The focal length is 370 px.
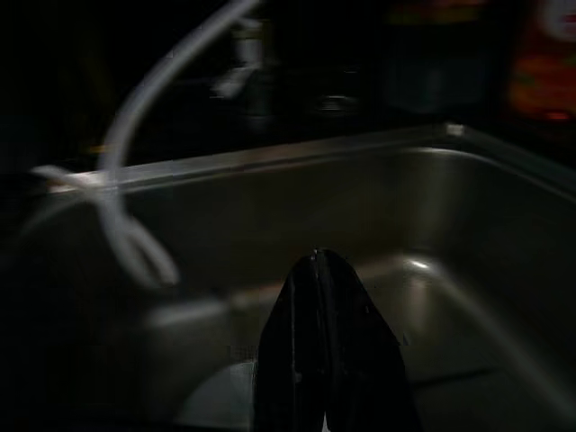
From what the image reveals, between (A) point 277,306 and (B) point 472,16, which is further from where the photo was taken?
(B) point 472,16

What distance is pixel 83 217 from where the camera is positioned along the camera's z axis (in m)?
0.363

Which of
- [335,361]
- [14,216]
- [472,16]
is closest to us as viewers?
[335,361]

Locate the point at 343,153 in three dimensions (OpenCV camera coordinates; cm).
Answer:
(6.7, -6.9, 43.7)

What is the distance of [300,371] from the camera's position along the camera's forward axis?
0.067m

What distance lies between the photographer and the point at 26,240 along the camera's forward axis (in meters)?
0.330

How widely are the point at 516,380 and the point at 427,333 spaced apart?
95 mm

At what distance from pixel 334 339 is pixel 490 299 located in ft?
1.351

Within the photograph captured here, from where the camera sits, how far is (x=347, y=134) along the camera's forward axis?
44.6 centimetres

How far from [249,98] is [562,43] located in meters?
0.342

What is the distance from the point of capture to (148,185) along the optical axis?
1.261 feet

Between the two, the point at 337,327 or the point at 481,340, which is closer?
the point at 337,327

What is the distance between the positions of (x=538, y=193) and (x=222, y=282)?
364mm

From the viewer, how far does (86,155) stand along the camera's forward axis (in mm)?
386

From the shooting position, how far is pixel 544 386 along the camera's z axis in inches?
13.80

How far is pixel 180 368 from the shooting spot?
397 mm

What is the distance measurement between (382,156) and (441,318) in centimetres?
21.0

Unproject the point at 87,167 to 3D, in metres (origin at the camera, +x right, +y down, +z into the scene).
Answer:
(-0.210, -0.045, 0.379)

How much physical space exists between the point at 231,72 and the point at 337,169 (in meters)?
0.165

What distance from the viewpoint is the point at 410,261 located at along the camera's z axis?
496 millimetres

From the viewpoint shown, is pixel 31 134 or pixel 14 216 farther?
pixel 31 134

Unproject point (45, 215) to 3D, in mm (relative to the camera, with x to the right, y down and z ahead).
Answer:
(-233, 5, 346)

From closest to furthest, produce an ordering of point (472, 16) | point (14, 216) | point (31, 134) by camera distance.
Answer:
point (14, 216), point (31, 134), point (472, 16)
